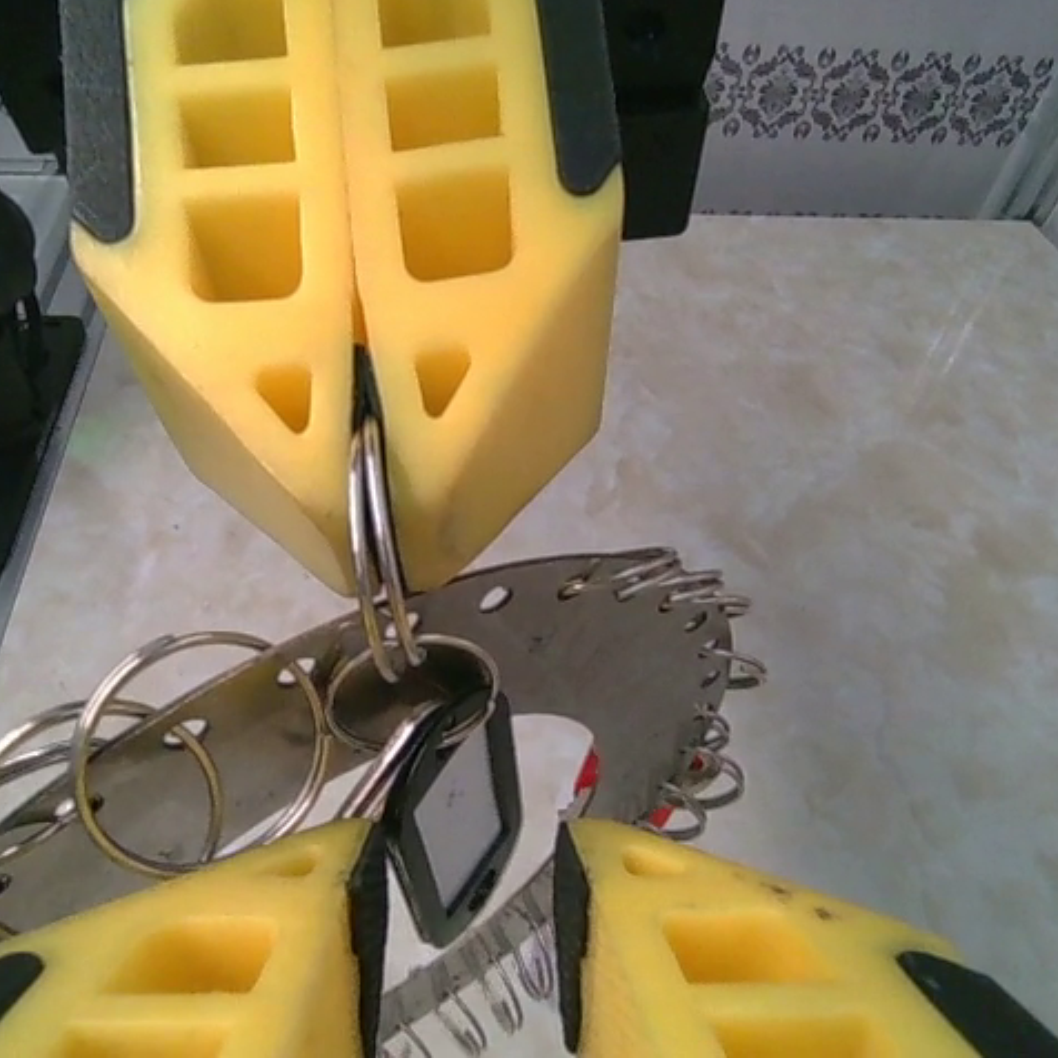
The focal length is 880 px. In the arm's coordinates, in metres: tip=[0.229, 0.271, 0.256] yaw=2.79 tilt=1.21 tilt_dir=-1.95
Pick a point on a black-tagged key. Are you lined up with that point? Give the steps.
Black-tagged key: pixel (450, 819)
Going straight down, the gripper lands: below the picture
Error right in the picture ≈ -0.001 m
Error up in the picture ≈ 0.021 m
Picture right, in the arm's axes = (cos(yaw), sin(yaw)) = (cos(2.79), sin(2.79)) = (-0.939, 0.344)
Picture up, in the arm's axes = (-sin(yaw), cos(yaw)) = (-0.344, -0.939)
Move = error right · picture right + error up · picture up = -0.001 · (-0.939, 0.344) + 0.021 · (-0.344, -0.939) = (-0.006, -0.020) m
Goal = tip + move = (0.229, 0.271) + (-0.006, -0.020) = (0.223, 0.251) m
Length of the move = √((-0.006)² + (-0.020)²) = 0.021 m
Lined up (within 0.02 m)? 0.021 ≥ 0.02, so no
